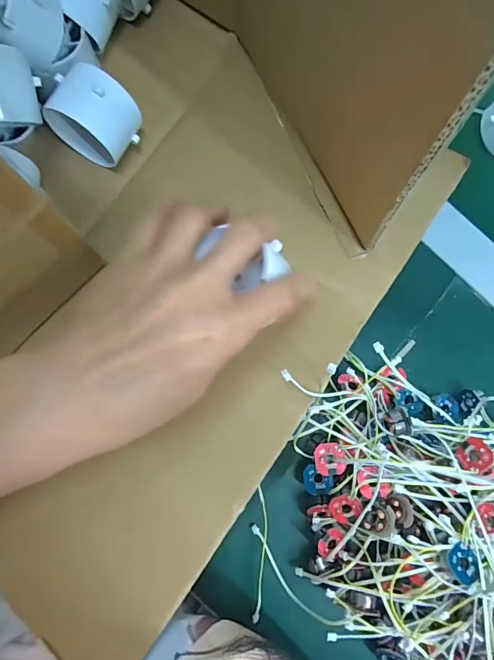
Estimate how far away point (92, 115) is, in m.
0.232
